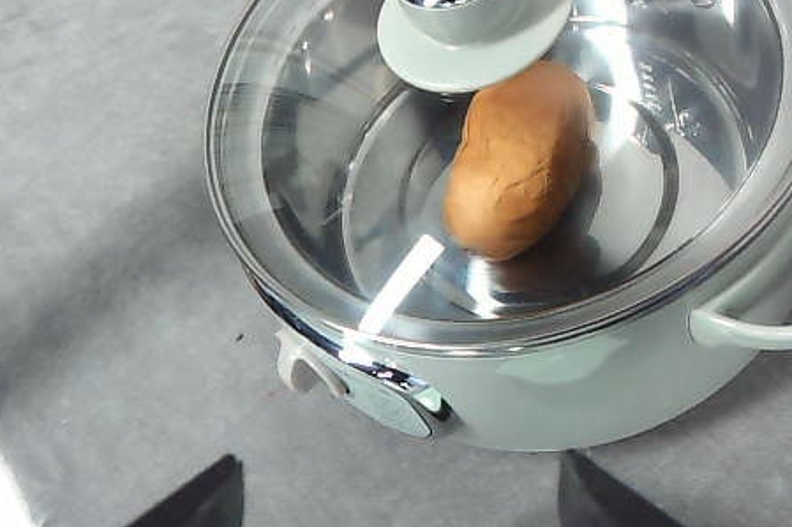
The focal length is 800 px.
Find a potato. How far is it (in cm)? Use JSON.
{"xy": [521, 157], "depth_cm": 32.6}
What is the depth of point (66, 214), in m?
0.543
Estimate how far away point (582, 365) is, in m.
0.269
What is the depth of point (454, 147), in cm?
41.3
